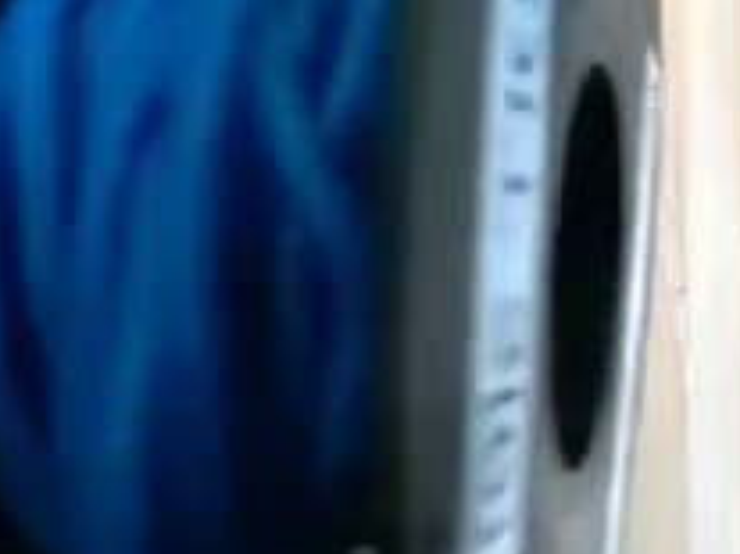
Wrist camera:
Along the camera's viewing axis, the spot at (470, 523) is 0.062 meters out.
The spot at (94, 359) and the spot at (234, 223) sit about 0.013 meters from each other.
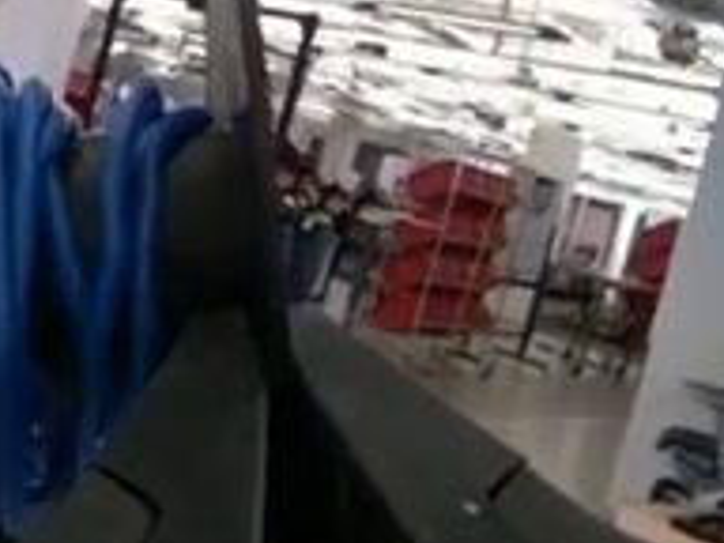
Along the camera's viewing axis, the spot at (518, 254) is 5.850 meters out.
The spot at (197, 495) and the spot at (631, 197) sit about 5.953 meters from each other.
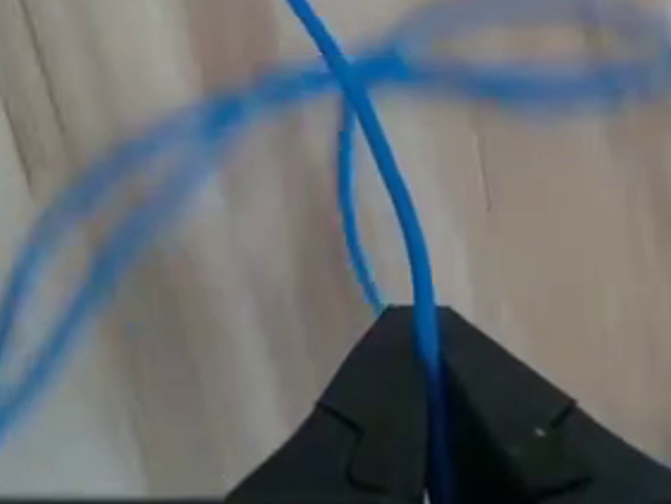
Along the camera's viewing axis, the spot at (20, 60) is 0.128 meters out.
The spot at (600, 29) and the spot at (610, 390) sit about 0.087 meters from each other.
